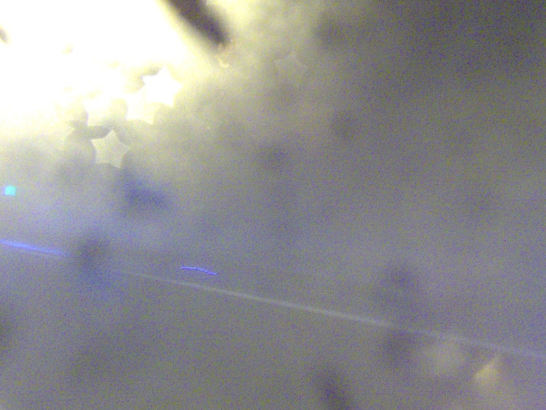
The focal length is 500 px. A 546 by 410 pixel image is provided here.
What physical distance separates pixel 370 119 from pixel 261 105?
2.42 m

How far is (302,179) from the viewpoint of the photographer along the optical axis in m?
8.50

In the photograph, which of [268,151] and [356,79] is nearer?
[356,79]

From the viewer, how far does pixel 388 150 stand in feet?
23.7

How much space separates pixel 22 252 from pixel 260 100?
7.19m

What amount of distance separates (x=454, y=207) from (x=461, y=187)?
27 centimetres

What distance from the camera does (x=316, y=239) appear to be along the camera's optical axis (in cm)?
815

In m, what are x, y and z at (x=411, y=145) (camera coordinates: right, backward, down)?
(1.96, -6.91, -0.81)

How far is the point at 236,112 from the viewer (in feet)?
31.4

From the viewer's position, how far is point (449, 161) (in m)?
6.57

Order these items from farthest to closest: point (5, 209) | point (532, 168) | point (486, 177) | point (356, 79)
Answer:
point (5, 209), point (356, 79), point (486, 177), point (532, 168)

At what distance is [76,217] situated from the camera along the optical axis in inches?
572

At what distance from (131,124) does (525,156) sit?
9263 millimetres

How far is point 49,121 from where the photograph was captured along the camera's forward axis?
50.8 ft

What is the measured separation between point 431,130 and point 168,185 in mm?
6504

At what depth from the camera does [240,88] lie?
941 cm

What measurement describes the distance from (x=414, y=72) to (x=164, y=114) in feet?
20.7

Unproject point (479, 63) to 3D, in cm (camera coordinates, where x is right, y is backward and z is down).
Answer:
(264, -613, -175)

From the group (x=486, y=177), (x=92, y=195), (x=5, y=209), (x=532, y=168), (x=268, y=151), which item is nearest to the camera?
(x=532, y=168)

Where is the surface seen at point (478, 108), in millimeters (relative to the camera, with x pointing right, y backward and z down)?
(2647, -6225, -1212)

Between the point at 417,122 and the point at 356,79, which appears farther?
the point at 356,79

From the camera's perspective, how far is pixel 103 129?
1338cm

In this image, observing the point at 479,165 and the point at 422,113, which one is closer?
the point at 479,165
